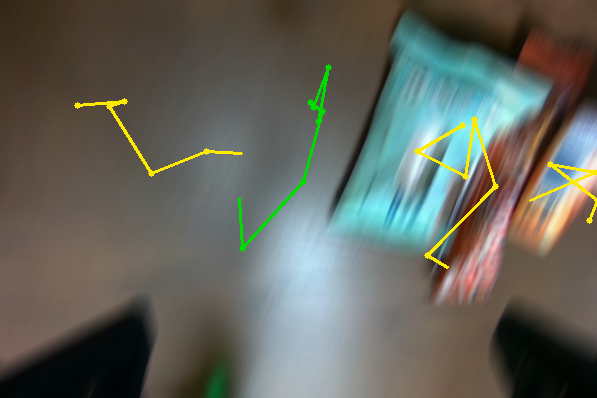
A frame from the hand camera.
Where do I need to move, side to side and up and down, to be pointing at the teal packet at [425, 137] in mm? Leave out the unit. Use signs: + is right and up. (55, 19)
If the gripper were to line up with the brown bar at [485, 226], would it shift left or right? right
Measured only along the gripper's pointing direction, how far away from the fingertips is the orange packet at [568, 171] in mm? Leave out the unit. 120
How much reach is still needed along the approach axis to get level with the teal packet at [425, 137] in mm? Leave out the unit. 113
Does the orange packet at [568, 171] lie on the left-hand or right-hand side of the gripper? right
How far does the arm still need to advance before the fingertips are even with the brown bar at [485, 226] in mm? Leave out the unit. 121
